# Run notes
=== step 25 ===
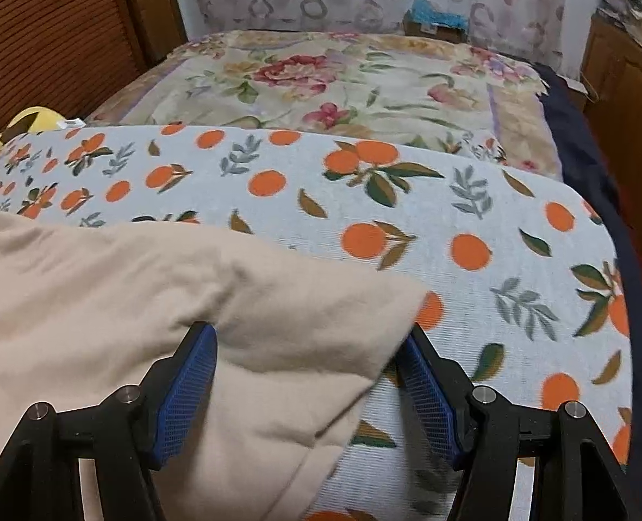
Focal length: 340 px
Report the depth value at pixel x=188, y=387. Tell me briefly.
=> It's 0.082 metres away.
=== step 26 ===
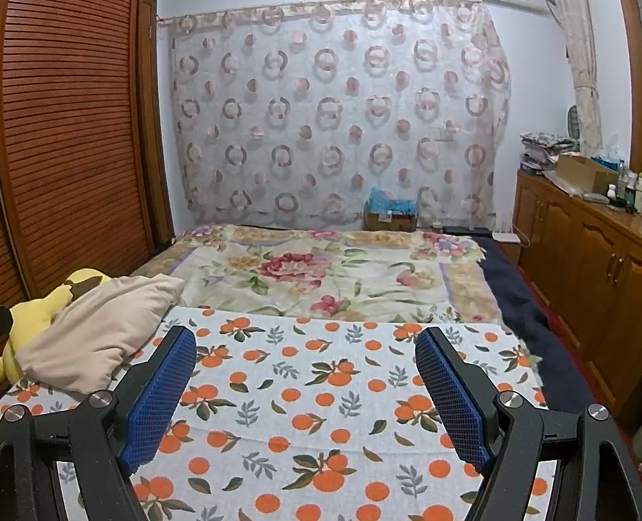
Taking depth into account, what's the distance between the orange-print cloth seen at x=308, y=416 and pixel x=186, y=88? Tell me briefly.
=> Roughly 2.327 metres in a straight line.
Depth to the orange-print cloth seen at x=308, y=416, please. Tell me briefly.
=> The depth is 0.318 metres.
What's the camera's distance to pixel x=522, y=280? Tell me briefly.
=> That's 1.070 metres.
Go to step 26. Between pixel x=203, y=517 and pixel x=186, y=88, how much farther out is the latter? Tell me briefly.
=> About 1.768 metres further away.
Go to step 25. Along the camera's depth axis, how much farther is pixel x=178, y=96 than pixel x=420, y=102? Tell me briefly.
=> Looks like 0.103 metres.
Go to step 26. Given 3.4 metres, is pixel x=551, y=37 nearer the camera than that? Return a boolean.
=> True
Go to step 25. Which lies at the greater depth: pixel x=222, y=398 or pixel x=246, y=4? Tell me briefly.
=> Pixel x=246, y=4 is more distant.
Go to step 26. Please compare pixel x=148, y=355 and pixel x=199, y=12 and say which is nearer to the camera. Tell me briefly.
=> Pixel x=148, y=355, it seems.
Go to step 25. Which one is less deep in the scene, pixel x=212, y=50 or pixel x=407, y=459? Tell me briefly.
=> Should be pixel x=407, y=459.
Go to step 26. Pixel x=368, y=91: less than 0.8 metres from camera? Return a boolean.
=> False
